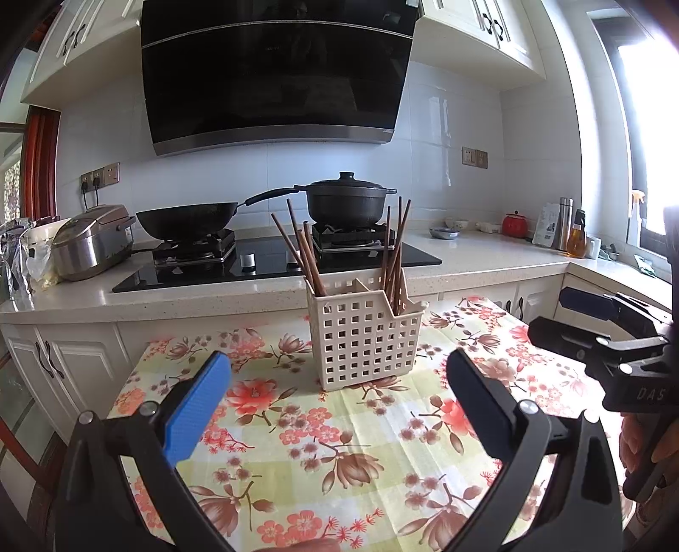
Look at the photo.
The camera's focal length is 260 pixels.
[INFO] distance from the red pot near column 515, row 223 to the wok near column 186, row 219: 1.296 m
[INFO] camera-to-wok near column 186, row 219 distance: 0.545 m
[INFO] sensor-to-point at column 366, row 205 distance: 0.668 m
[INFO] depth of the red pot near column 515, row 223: 1.013 m
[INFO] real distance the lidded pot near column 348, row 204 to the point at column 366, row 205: 0.052 m
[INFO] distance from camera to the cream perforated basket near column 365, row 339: 0.328 m
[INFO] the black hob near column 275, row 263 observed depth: 0.596 m
